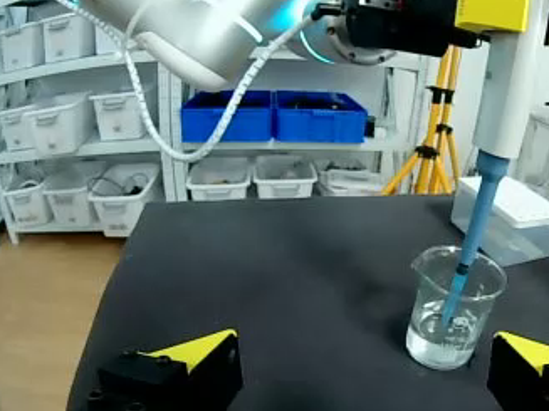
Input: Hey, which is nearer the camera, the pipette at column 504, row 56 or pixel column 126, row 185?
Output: pipette at column 504, row 56
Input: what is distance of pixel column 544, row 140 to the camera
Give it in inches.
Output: 85.0
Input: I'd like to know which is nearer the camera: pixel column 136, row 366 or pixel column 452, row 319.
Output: pixel column 136, row 366
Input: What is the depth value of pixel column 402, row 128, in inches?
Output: 74.8
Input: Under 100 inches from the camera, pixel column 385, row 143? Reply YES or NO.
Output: YES
